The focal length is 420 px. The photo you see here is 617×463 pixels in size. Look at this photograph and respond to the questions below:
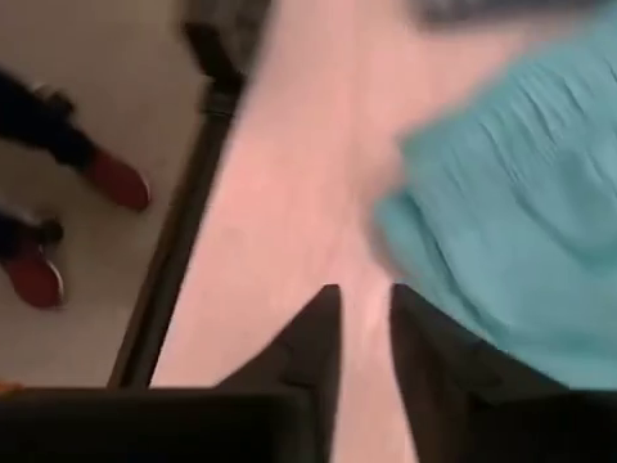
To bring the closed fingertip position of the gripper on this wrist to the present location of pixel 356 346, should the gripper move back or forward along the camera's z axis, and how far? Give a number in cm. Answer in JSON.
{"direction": "forward", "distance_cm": 9.2}

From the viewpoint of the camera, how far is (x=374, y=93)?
0.775 ft

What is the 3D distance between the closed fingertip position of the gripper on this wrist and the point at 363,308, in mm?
99

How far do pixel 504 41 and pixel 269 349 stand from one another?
0.815 ft

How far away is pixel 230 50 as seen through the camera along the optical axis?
0.22 m

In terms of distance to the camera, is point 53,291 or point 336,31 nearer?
point 336,31

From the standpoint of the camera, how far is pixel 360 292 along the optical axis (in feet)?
0.68

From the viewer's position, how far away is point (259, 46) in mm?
245

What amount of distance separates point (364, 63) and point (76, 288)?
105.9 centimetres

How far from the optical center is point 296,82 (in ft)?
0.79

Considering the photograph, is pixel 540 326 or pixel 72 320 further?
pixel 72 320

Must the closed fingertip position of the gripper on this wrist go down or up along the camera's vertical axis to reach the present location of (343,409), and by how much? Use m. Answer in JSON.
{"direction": "down", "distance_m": 0.064}

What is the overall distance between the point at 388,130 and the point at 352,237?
6.5cm

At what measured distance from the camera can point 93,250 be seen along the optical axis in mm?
1089

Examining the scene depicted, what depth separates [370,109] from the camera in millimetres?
234

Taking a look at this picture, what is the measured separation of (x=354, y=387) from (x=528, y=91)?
0.17 meters

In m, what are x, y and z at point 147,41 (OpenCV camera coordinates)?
(-0.469, -0.552, 1.226)

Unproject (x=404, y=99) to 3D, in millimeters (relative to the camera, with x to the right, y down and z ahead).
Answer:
(54, -75, 234)

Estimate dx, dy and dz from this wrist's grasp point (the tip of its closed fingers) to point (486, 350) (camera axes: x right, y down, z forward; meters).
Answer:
(0.015, 0.001, -0.040)

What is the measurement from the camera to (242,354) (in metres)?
0.20

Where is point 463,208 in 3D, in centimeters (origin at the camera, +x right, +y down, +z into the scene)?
(7.5, -1.1, 20.0)

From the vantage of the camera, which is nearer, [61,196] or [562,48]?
[562,48]

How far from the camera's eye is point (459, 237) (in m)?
0.20

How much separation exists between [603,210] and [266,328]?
173 mm

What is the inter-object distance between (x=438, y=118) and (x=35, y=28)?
147.1 centimetres
